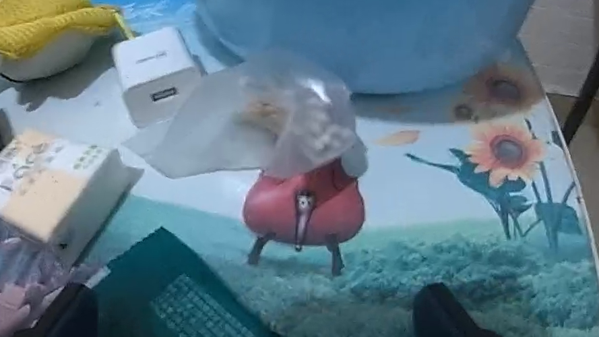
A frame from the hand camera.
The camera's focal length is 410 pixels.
Tell me which way the white charger should move sideways to be centred in the frame.
Answer: Right
Is the width of the white charger over 3 inches?
Answer: Nope
